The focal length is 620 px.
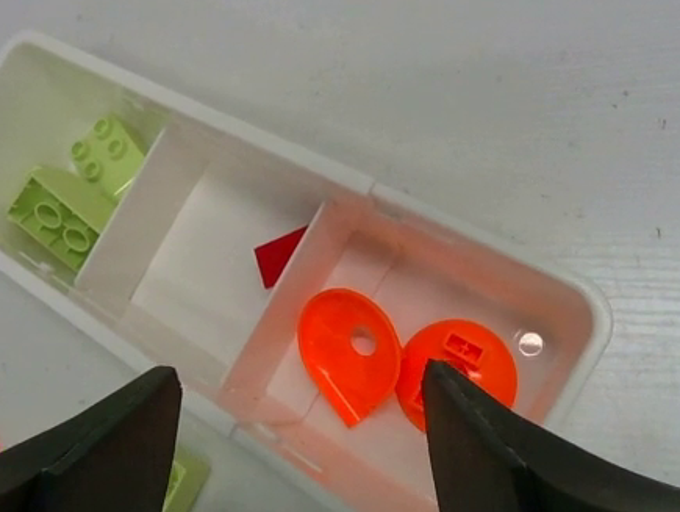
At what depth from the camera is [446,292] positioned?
9.85 inches

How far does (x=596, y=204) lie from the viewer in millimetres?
245

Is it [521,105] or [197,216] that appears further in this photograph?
[197,216]

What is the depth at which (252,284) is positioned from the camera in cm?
27.8

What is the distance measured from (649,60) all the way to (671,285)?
92 millimetres

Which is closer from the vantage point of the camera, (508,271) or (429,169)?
(508,271)

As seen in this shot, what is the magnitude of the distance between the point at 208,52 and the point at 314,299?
163 mm

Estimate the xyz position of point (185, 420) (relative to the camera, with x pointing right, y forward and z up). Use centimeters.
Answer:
(-7.0, 27.5, -7.5)

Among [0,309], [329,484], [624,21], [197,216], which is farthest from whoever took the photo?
[0,309]

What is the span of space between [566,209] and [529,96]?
0.053 metres

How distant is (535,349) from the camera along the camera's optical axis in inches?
9.22

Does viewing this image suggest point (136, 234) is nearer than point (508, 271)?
No

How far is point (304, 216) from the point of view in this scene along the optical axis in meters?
0.274

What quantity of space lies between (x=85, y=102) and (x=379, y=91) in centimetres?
14.8

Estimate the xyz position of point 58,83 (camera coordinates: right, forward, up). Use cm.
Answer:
(-13.9, 30.5, 8.5)

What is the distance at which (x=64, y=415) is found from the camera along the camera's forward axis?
0.971ft

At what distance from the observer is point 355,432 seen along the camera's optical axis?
246 millimetres

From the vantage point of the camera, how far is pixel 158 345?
0.891 feet

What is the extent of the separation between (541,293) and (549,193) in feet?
0.215

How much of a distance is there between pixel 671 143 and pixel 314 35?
16.8 centimetres

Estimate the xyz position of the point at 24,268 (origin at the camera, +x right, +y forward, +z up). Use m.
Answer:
(-0.128, 0.247, -0.005)

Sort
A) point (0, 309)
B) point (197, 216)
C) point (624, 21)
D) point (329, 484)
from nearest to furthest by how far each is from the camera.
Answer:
point (329, 484), point (624, 21), point (197, 216), point (0, 309)

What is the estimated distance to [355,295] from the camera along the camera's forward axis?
231 mm
